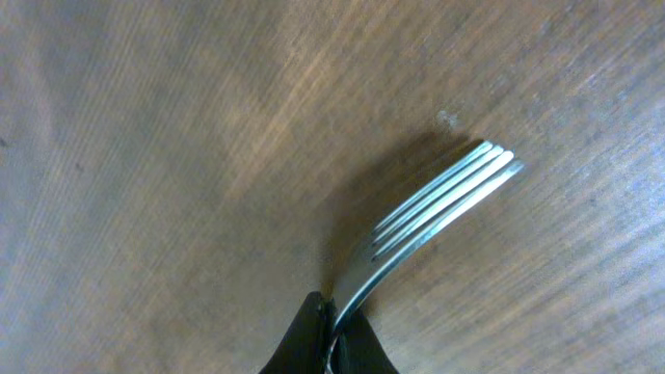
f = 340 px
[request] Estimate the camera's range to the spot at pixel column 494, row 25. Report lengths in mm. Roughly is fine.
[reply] 72
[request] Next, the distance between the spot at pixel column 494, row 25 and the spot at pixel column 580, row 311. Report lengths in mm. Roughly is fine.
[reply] 68
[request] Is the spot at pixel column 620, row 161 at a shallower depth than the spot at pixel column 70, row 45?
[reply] yep
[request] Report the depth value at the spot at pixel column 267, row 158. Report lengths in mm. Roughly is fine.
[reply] 95
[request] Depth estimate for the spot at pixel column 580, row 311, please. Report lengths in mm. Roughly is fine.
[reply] 78
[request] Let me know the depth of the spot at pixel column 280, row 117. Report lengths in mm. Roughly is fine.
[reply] 92
